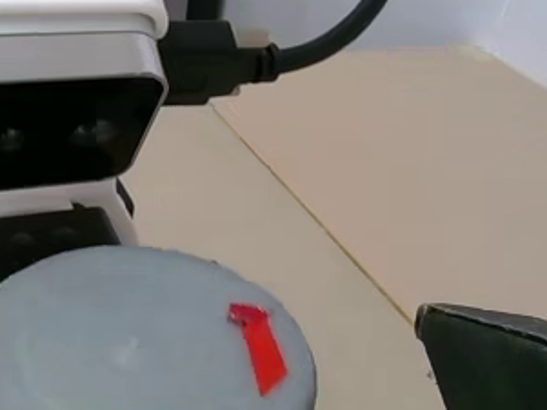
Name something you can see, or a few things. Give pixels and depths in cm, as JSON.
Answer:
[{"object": "grey lid", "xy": [128, 372], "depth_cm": 8.5}]

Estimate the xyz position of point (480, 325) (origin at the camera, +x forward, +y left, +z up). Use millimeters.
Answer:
(91, -24, -15)

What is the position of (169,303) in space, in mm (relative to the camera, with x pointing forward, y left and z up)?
(96, 14, -13)

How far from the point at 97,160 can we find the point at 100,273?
0.176ft

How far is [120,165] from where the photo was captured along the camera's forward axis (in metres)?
0.153

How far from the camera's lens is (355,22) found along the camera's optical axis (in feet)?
0.546

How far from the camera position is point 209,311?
0.096 meters

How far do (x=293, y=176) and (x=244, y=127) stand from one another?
0.279 feet

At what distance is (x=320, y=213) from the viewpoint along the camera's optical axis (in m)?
0.541

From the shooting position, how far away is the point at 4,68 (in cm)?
11.6

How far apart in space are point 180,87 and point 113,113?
0.020m

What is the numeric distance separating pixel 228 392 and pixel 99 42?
6.9cm

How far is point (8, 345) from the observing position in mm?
86

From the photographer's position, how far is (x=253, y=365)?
9.0 cm

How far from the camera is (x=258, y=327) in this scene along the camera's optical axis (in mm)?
96
